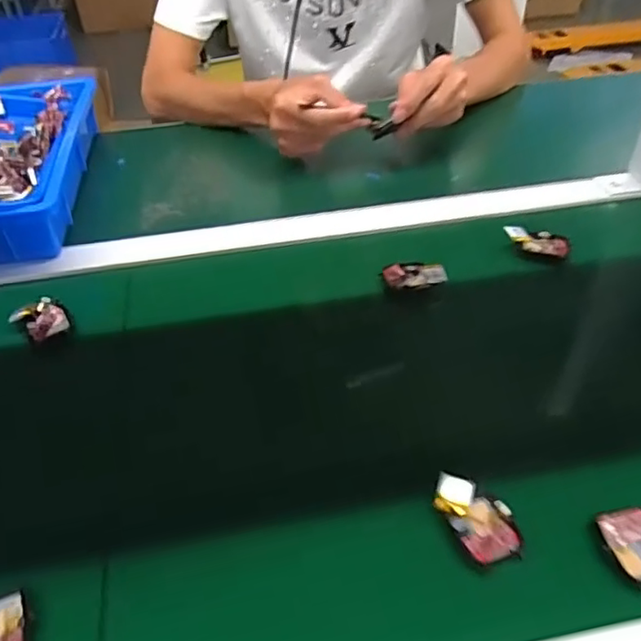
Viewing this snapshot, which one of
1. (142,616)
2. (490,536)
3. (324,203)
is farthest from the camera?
(324,203)

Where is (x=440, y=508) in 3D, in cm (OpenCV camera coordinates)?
(7.3, 11.4, 36.0)

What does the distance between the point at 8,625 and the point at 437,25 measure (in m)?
2.493

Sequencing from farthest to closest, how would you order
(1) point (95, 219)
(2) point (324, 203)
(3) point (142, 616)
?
(2) point (324, 203) > (1) point (95, 219) > (3) point (142, 616)

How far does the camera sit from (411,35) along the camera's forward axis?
2.931ft

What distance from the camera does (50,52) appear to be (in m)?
2.282

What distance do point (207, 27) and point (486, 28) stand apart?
1.290 ft

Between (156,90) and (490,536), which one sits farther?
(156,90)

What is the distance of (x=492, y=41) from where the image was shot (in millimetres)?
841

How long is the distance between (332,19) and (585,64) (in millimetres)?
1913

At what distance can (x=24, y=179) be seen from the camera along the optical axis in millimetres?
574

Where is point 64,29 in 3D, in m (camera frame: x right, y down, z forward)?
(-1.004, -1.138, 2.329)

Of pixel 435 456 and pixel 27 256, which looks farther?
pixel 435 456

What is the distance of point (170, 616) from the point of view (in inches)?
21.62

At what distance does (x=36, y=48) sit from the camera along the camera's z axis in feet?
7.415

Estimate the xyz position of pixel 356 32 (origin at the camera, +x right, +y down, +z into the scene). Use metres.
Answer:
(0.053, -0.419, 0.865)

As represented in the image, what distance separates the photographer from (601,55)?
7.874 feet

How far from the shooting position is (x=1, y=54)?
2170 mm

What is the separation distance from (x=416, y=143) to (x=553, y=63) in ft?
6.728

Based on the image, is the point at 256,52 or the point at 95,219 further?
the point at 256,52

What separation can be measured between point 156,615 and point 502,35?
0.838 m

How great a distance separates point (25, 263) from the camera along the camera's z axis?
565 millimetres

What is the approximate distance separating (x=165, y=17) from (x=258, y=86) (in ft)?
0.714
